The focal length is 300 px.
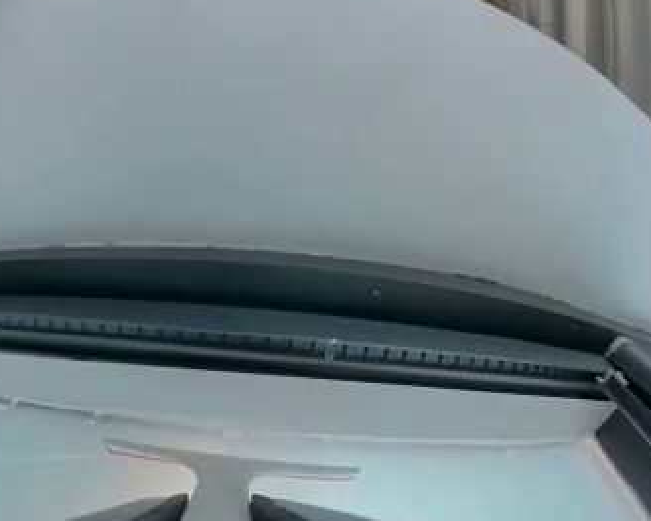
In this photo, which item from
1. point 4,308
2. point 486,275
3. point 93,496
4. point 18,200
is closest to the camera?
point 93,496

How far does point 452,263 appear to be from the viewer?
11.86 inches

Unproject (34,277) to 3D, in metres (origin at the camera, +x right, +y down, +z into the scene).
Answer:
(-0.244, -0.003, 0.180)

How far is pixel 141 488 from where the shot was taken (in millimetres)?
121

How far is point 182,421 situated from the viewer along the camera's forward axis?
182 mm

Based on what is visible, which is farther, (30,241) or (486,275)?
(486,275)

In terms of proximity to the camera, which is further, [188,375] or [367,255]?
[367,255]

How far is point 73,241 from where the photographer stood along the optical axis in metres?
0.219

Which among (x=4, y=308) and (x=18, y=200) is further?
(x=18, y=200)

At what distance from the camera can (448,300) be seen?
0.844 ft

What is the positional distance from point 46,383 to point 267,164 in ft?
0.842

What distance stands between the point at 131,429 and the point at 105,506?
0.223ft

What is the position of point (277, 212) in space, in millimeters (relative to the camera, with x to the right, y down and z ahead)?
(-39, -41, 257)

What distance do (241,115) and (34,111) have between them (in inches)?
7.32

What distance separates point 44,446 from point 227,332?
169mm

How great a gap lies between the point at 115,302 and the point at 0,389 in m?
0.152

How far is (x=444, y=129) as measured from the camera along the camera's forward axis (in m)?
0.265

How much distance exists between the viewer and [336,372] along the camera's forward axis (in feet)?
0.656

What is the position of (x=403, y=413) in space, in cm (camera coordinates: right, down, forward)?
(6.6, 11.1, 21.6)

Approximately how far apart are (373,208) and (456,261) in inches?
3.89

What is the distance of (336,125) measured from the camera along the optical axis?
0.249 m

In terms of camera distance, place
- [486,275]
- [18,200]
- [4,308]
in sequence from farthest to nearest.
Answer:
[486,275] > [18,200] > [4,308]

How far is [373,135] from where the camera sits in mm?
256
